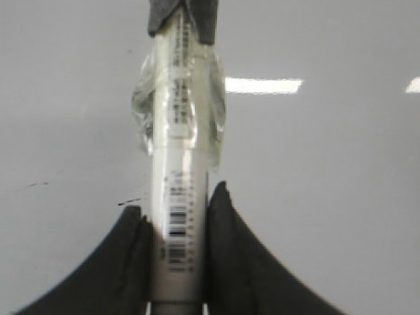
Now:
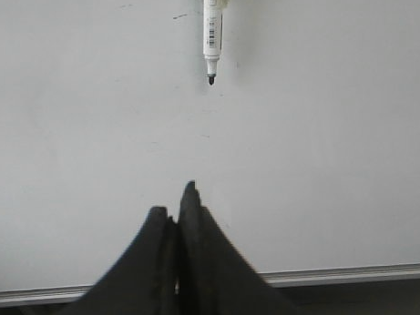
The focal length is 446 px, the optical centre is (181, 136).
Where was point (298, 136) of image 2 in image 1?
out of view
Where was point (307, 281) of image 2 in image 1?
out of view
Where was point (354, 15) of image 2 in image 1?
[405, 213]
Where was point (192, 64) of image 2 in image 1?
hidden
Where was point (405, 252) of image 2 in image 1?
out of view
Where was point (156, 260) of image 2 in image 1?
on the gripper
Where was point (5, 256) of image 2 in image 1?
out of view
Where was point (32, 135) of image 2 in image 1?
out of view
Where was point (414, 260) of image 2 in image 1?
out of view
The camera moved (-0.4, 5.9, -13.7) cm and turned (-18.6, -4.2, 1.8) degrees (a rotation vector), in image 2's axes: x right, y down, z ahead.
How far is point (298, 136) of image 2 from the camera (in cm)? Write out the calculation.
Match in image 1: out of view, so can't triangulate
Depth ≈ 41.1 cm
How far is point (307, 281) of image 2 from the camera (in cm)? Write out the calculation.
Match in image 1: out of view, so can't triangulate
Depth ≈ 46.2 cm
